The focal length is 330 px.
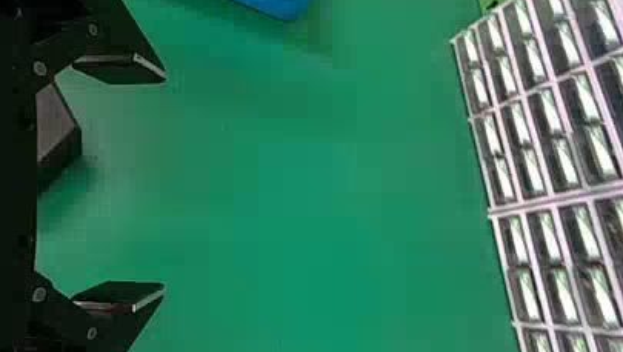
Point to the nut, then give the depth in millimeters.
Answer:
[60, 152], 218 millimeters

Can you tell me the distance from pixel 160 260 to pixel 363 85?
33.2cm

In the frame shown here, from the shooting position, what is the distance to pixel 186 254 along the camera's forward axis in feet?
0.89

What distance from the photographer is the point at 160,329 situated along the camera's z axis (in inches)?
9.70

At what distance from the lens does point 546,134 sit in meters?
0.47

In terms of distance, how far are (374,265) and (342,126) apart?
0.17 metres

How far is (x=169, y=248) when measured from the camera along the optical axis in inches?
10.48

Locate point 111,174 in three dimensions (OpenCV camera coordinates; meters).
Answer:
(-0.156, -0.001, 0.260)

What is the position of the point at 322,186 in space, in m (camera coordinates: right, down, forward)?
(0.012, 0.012, 0.367)

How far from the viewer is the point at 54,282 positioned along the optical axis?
0.724ft

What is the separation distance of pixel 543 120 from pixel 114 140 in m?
0.54

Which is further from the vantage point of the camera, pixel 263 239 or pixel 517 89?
pixel 517 89

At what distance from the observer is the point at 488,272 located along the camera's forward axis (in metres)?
0.48

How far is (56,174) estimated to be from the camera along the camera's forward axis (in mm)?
234

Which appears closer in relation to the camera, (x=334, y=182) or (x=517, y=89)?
(x=334, y=182)

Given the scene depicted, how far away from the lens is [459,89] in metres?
0.59

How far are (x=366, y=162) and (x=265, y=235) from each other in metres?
0.17

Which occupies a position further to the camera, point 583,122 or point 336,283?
point 583,122
